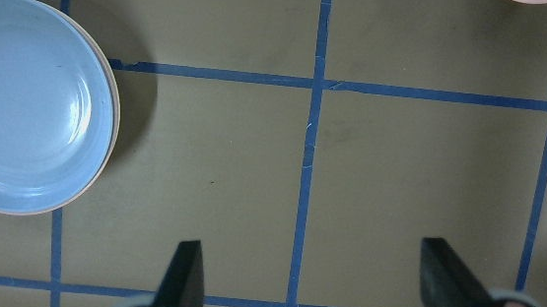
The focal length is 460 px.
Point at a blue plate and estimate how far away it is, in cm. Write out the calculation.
Pixel: (38, 97)
Opposite edges: (38, 2), (38, 212)
Apparent size = 212 - 2 = 210 px
True size ≈ 19.2 cm
Distance from the camera = focal length · true size / apparent size = 460 · 19.2 / 210 = 42.1 cm
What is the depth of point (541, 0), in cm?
38.1
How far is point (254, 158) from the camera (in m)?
0.453
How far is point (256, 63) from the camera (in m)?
0.439
